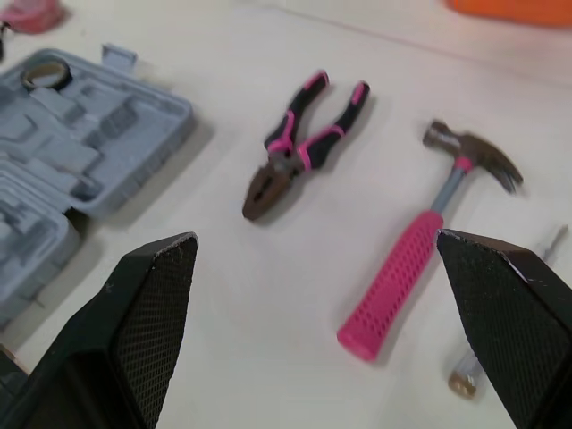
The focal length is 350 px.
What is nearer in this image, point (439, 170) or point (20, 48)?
point (439, 170)

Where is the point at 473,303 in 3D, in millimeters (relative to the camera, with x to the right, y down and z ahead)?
(44, 21, 83)

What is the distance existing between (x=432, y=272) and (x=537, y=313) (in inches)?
6.29

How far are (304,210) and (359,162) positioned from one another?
6.0cm

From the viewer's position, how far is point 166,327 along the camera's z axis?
7.7 cm

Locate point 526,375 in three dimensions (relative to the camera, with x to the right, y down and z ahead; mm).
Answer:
(45, 30, 65)

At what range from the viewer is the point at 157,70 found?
351 millimetres

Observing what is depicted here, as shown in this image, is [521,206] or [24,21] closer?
[521,206]

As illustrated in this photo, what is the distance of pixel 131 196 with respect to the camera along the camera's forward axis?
262 millimetres

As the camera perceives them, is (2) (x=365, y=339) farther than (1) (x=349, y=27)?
No

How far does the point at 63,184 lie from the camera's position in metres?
0.25

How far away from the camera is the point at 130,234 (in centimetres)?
24.6

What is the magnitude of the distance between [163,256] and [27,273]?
7.47 inches

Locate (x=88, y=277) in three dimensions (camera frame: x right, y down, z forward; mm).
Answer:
(-132, 41, 230)

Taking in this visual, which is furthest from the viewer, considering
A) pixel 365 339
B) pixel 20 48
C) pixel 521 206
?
pixel 20 48

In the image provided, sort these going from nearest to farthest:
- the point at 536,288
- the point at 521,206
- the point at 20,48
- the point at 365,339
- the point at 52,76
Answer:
1. the point at 536,288
2. the point at 365,339
3. the point at 521,206
4. the point at 52,76
5. the point at 20,48

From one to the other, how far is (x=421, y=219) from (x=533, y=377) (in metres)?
0.17

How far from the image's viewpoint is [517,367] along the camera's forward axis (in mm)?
68

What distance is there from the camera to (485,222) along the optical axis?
9.10 inches

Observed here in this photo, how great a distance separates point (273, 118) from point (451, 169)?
0.484 feet

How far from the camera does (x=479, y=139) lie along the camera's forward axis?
253 millimetres

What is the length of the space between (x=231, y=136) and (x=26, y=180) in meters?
0.15

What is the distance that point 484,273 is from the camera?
3.09 inches
